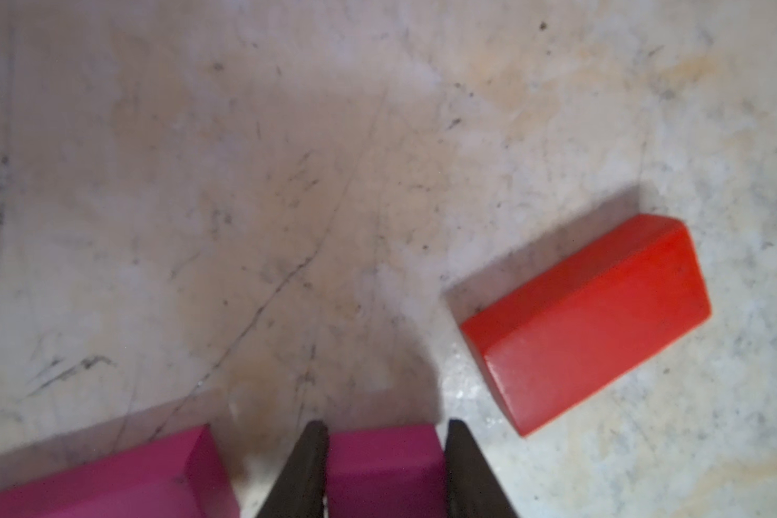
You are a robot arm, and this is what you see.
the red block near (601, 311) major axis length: 2.4 inches
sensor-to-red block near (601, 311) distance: 3.6 inches
